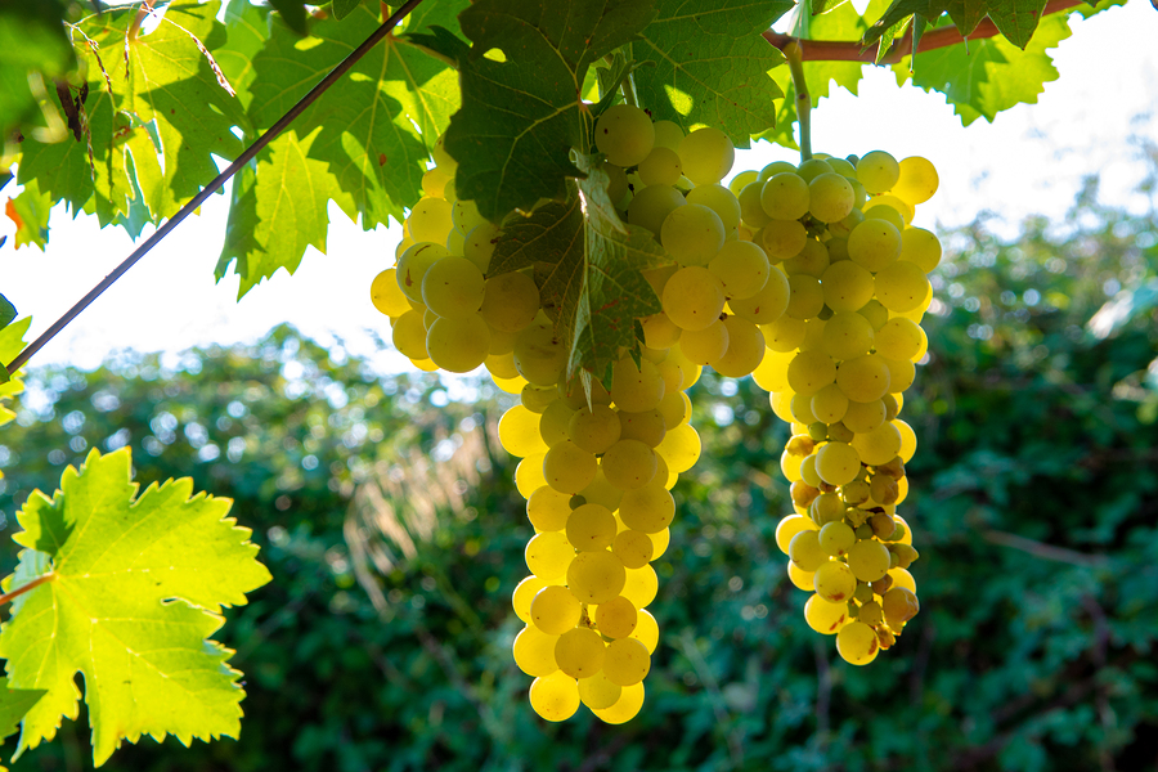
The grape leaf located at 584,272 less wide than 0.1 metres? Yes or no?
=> yes
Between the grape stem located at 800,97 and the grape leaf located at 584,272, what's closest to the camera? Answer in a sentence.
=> Comparing the grape stem located at 800,97 with the grape leaf located at 584,272, the nearer to the camera is the grape leaf.
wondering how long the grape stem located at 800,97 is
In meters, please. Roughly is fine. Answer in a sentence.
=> The estimate for the length of the grape stem located at 800,97 is 0.04 metres.
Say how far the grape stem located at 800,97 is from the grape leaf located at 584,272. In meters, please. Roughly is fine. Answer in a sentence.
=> The grape stem located at 800,97 and the grape leaf located at 584,272 sit about 0.13 metres from each other.
